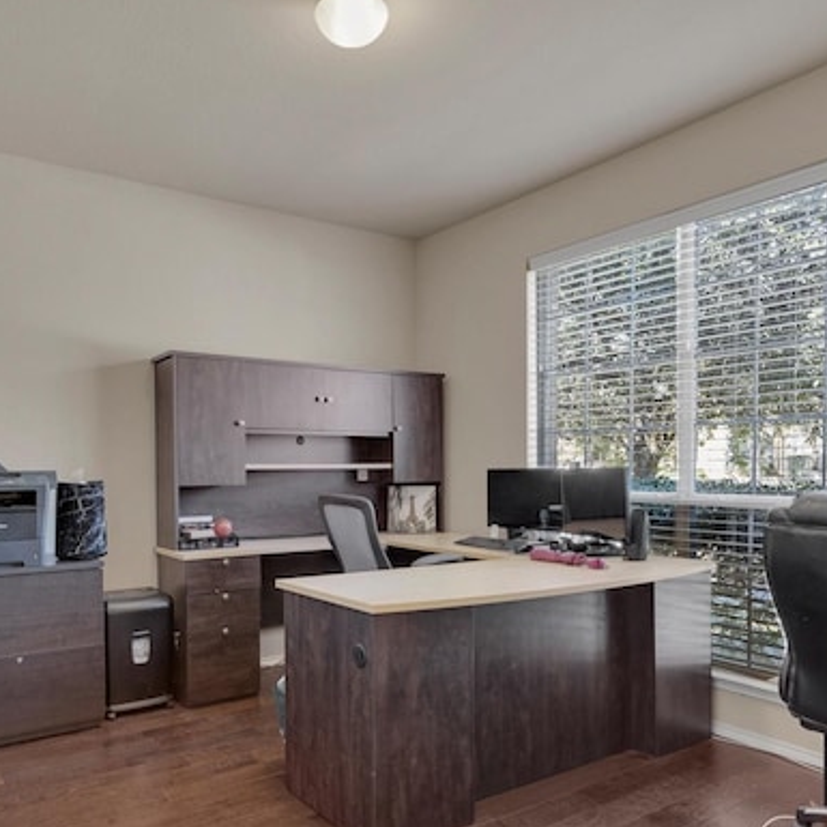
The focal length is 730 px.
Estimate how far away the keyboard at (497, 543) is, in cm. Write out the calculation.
Endpoints: (455, 543), (529, 545)
Physical size ≈ 39.3 cm
Size in the image = √((529 - 455)² + (545 - 543)²) = 74 px
Depth = focal length · physical size / size in the image = 730 · 39.3 / 74 = 387.7 cm
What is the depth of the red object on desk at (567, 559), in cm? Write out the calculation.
Endpoints: (529, 552), (605, 563)
Physical size ≈ 33.5 cm
Size in the image = √((605 - 529)² + (563 - 552)²) = 77 px
Depth = focal length · physical size / size in the image = 730 · 33.5 / 77 = 317.6 cm
